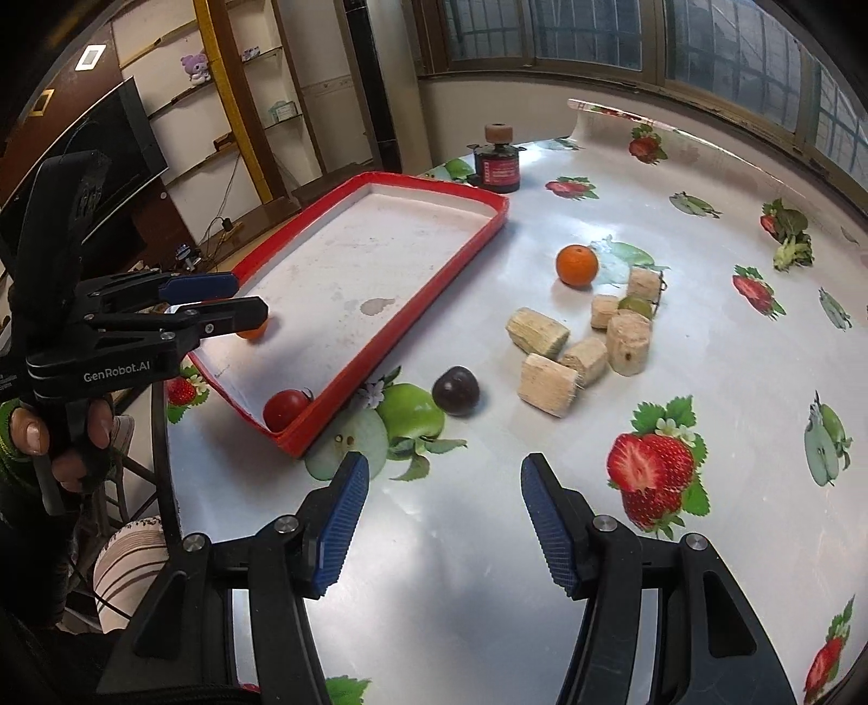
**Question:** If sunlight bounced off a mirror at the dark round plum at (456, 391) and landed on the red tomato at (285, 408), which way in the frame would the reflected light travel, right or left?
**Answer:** left

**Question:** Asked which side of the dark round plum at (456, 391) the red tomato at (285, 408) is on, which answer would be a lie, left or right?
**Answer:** right

